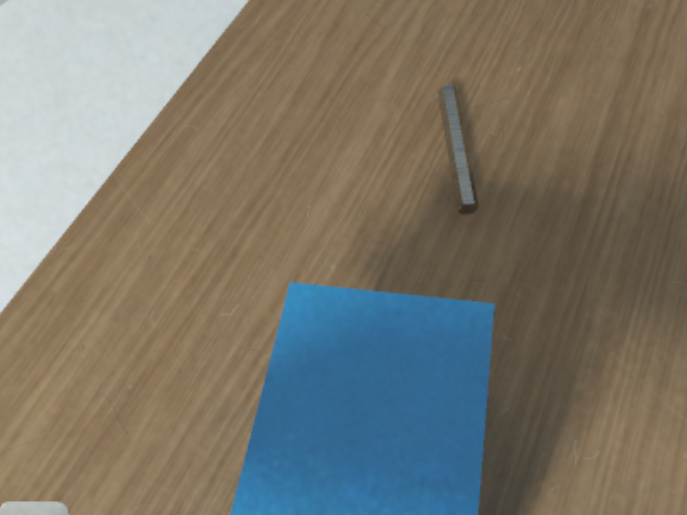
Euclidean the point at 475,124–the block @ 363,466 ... 5.3 in
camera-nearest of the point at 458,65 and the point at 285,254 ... The point at 285,254
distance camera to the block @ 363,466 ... 4.3 in
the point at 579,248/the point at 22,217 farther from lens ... The point at 22,217
